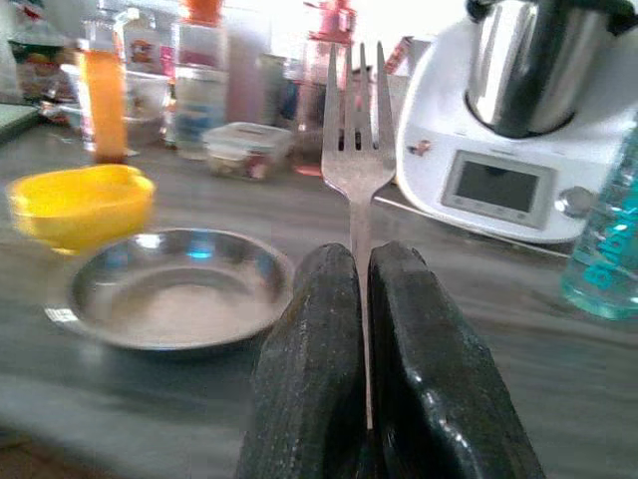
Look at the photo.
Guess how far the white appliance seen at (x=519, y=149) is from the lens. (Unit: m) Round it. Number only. 0.53
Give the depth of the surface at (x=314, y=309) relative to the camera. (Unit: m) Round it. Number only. 0.07
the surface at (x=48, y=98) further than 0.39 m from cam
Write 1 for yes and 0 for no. 1
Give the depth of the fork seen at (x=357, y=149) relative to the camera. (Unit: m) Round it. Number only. 0.13
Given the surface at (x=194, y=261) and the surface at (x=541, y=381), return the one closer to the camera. surface at (x=541, y=381)
